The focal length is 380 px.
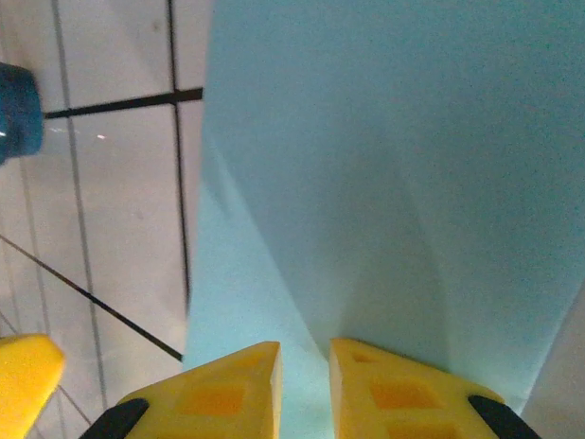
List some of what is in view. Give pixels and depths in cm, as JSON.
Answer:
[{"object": "sheet", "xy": [372, 160], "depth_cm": 8.0}, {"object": "dark blue cup", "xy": [11, 114], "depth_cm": 20.3}]

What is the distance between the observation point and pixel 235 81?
104mm

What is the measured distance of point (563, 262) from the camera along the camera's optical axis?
6.0 cm

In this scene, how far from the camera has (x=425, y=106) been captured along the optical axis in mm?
71

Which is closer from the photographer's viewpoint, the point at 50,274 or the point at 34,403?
the point at 34,403

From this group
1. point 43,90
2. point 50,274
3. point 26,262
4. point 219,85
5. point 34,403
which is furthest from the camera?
point 26,262

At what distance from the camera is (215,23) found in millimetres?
106

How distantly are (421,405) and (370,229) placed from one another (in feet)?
0.12

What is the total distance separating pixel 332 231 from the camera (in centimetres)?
9.0

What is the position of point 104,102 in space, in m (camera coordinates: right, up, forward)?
(-0.081, 0.050, 0.161)

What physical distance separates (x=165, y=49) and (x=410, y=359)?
119mm

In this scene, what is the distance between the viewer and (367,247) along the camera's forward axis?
84mm

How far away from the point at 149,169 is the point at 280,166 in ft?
0.23

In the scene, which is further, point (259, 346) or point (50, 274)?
point (50, 274)

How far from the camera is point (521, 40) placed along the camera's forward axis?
5.9cm

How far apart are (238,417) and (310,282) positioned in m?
0.04

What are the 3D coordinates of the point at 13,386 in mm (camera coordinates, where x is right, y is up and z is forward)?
(-114, -68, 152)

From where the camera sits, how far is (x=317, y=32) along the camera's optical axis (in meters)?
0.08
